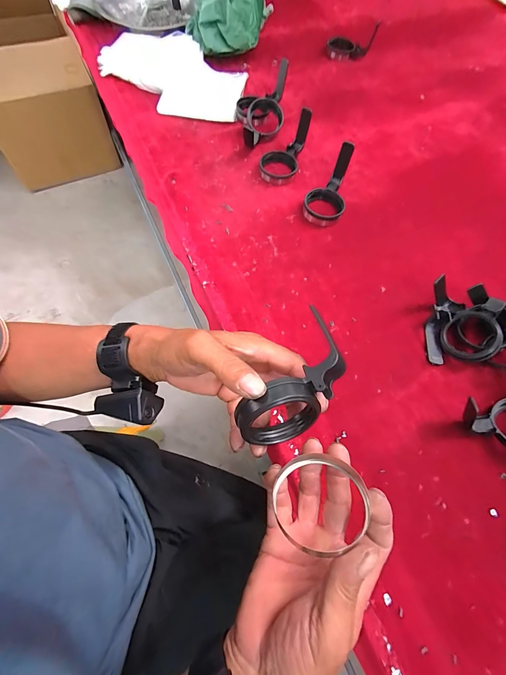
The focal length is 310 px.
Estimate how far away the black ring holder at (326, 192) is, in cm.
52.9
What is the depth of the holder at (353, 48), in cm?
75.2
